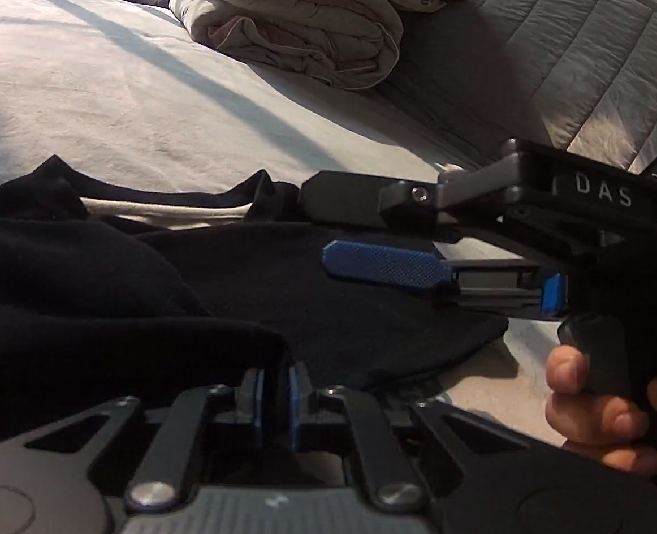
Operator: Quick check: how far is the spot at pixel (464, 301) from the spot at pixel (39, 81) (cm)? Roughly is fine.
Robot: 40 cm
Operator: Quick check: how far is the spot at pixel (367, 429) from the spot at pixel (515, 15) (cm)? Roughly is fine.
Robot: 113 cm
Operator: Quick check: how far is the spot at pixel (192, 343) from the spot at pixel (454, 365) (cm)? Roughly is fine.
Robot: 17 cm
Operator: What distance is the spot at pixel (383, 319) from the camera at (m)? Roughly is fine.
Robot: 0.24 m
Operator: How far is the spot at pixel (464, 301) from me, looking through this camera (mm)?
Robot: 184 mm
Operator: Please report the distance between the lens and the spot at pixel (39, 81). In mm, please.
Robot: 305 mm
